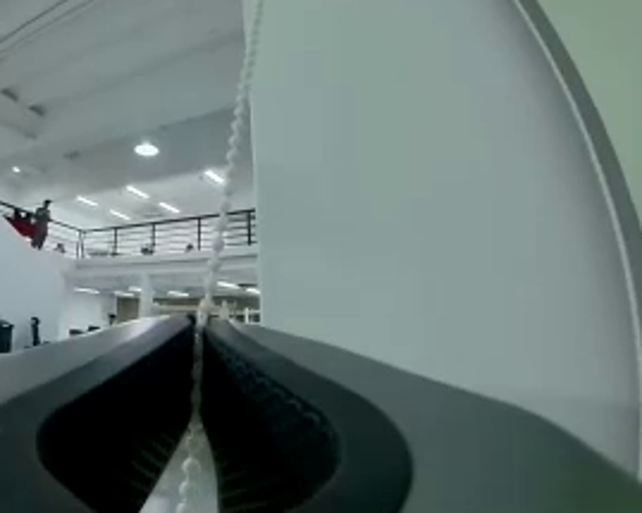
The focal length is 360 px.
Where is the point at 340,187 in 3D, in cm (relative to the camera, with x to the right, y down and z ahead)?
(1.2, -4.1, 22.2)

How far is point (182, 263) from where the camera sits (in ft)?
14.866

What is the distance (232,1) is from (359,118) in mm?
1456

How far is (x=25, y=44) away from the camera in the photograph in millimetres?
1136

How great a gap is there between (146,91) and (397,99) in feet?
6.085

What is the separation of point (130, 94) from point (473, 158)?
1973mm

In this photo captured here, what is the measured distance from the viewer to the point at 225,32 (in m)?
1.408

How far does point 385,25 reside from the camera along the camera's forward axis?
0.228 metres

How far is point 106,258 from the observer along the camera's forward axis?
4.167m

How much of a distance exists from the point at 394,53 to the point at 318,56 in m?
0.055

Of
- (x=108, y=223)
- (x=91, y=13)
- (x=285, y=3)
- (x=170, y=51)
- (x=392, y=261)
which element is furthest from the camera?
(x=108, y=223)

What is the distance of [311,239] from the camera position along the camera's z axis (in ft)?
0.728

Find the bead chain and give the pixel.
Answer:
(239, 110)

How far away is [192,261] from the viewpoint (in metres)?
4.564

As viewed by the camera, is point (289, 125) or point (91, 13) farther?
point (91, 13)

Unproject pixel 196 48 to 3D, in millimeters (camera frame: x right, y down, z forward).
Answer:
(-569, -1002, 1479)

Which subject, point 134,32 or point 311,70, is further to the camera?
point 134,32

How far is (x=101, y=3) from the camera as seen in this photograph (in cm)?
106.4
